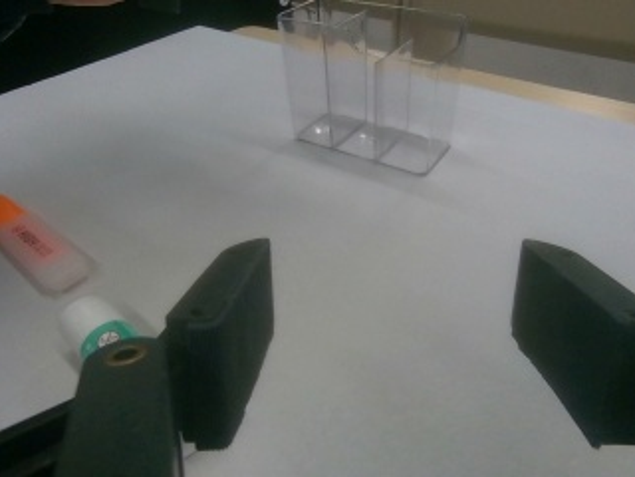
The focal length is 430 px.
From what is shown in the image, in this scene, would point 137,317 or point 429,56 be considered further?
point 429,56

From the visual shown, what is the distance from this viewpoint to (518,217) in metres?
0.286

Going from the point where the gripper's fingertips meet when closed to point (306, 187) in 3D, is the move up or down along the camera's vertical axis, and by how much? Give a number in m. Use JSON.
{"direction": "up", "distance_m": 0.047}

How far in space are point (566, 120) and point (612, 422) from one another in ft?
1.282

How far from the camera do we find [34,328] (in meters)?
0.249

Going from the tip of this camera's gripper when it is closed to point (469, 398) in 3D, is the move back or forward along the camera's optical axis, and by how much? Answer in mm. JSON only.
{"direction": "forward", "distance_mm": 84}

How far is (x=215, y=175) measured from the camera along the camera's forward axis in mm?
351

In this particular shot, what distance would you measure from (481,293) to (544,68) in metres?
2.296

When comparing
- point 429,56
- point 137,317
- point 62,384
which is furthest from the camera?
point 429,56

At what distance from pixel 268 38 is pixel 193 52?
139 millimetres

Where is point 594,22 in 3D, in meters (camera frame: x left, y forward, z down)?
(-0.907, 1.332, -0.707)

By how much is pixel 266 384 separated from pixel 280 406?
0.045 feet

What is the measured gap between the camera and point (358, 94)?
0.315 metres

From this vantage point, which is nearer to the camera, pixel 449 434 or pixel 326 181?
pixel 449 434

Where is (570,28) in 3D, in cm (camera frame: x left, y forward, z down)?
(-85.7, 138.5, -71.0)

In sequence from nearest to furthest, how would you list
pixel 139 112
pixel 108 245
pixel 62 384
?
1. pixel 62 384
2. pixel 108 245
3. pixel 139 112

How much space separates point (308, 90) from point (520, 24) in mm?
1499

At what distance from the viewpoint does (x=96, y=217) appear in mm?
320

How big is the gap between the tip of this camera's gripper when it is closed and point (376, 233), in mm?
176

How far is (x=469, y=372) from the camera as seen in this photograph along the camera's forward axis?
0.205 metres

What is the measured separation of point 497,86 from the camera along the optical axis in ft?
1.612

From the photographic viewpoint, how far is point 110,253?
0.956 ft

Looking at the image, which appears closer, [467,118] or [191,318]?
[191,318]

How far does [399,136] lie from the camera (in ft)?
1.040

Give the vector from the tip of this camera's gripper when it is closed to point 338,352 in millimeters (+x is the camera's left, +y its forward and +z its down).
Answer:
(8, 109, 50)

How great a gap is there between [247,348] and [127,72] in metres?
0.539

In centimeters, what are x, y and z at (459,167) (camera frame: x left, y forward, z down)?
(-11.3, 33.5, -5.6)
